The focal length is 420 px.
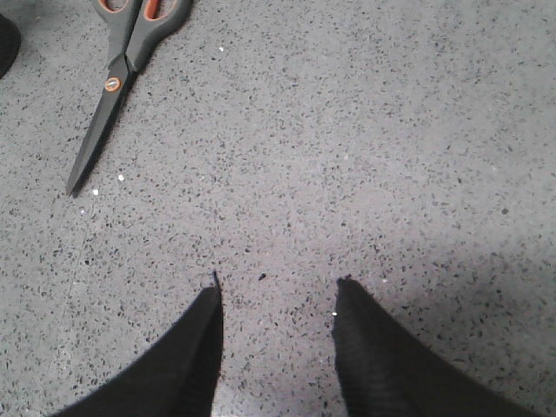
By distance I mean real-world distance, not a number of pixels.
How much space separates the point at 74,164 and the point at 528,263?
267 millimetres

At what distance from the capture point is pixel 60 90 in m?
0.307

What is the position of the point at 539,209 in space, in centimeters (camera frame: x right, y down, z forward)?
(13.3, 0.5, 22.1)

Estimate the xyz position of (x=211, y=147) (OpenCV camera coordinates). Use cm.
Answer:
(-4.4, -3.3, 26.9)

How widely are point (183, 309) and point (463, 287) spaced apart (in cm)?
14.6

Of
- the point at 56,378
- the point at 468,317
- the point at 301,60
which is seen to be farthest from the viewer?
the point at 301,60

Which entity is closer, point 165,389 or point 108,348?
point 165,389

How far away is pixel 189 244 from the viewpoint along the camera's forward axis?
0.805 feet

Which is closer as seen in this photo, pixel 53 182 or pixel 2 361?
pixel 2 361

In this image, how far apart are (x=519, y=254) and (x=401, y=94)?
0.113m

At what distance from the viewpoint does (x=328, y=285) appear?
0.224 m

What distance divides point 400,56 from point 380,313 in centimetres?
21.7

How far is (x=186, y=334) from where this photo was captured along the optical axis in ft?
0.285

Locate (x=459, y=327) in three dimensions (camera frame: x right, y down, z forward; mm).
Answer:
(86, 61, 206)

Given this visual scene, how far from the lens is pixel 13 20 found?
0.344 metres

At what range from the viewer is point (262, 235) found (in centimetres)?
24.0

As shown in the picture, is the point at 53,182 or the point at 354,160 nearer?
the point at 354,160

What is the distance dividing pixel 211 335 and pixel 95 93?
0.256 metres

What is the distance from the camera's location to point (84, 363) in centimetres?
22.9

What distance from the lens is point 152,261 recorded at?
0.804ft

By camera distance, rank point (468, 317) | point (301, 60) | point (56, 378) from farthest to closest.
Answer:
point (301, 60)
point (56, 378)
point (468, 317)

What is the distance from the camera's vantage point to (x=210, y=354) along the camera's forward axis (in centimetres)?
9.7

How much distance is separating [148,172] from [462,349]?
20.2cm
